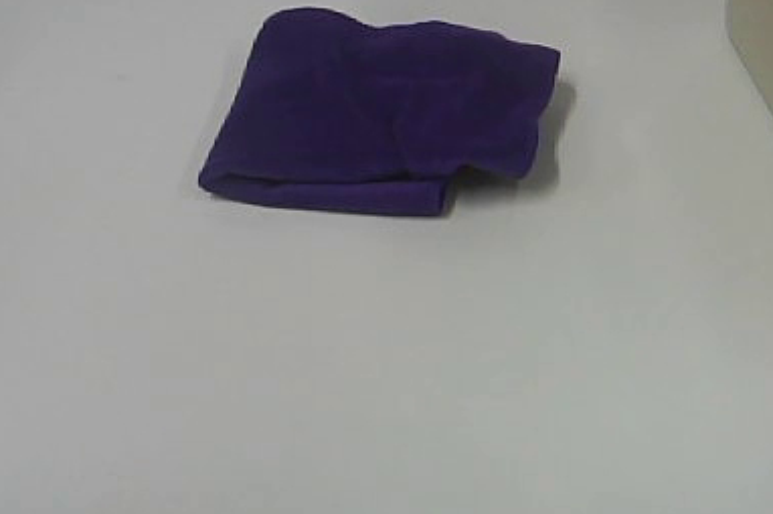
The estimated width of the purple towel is 17 centimeters.
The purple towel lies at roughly 54 centimeters from the camera.
